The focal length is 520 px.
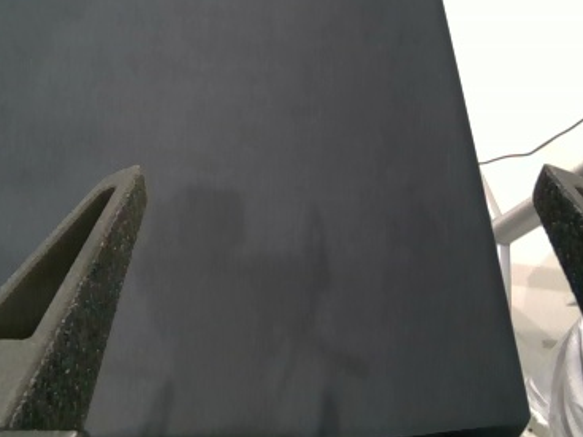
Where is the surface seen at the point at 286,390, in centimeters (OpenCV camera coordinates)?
(-0.3, 11.2, 33.9)

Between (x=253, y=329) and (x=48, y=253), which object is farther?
(x=253, y=329)

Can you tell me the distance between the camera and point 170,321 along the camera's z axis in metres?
0.339

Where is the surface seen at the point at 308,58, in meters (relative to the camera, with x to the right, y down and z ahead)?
(0.015, -0.140, 0.446)

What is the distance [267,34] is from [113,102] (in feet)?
0.484

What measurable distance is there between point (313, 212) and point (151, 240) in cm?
12.0

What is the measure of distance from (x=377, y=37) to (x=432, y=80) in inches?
2.56

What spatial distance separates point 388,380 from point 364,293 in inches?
2.43

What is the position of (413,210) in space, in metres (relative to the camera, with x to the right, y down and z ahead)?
(0.097, -0.006, 0.410)

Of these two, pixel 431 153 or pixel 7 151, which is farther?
pixel 431 153

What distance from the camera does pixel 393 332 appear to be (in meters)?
0.369

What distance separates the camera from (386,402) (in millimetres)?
349

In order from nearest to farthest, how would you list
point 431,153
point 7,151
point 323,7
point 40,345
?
1. point 40,345
2. point 7,151
3. point 431,153
4. point 323,7

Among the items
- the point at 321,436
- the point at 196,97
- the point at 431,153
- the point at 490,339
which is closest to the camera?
the point at 321,436

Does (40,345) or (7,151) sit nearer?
(40,345)

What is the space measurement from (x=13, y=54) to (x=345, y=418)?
35.7 centimetres

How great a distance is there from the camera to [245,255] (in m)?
0.367

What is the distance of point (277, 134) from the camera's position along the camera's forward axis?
410 millimetres

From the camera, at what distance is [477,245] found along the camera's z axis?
0.410 metres

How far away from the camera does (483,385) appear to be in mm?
368

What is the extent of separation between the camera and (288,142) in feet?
1.343

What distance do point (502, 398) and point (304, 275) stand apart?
6.53 inches

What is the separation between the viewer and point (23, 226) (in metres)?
0.339
